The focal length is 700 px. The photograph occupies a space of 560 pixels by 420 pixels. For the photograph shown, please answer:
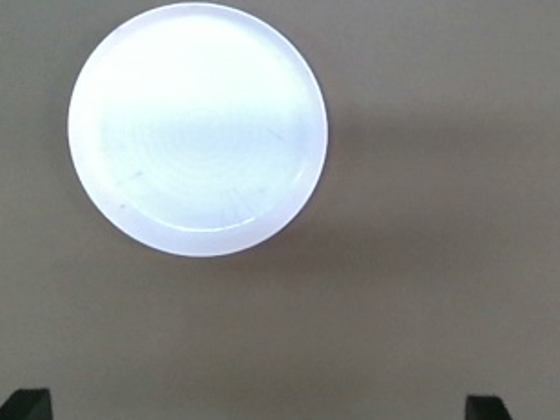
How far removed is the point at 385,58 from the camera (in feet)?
1.64

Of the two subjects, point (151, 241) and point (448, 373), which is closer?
point (151, 241)

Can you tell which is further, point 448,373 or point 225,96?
point 448,373

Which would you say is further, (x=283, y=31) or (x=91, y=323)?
(x=91, y=323)

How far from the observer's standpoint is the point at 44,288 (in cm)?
55.3

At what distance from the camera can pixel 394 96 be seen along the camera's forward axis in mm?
507

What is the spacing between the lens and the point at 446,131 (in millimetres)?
513

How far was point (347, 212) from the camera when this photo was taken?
1.744 ft

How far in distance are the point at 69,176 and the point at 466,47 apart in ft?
1.01

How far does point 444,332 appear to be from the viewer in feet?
1.82

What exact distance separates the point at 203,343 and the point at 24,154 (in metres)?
0.20

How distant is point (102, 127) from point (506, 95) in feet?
0.97

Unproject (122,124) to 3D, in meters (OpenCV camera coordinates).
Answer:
(-0.114, -0.063, 0.510)

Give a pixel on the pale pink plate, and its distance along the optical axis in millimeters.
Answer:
(198, 131), 512 millimeters

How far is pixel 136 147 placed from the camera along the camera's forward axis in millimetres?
515

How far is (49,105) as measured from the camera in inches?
20.22

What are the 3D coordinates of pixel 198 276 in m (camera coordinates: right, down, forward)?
(-0.062, 0.050, 0.548)

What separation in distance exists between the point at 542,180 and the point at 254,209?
0.717ft
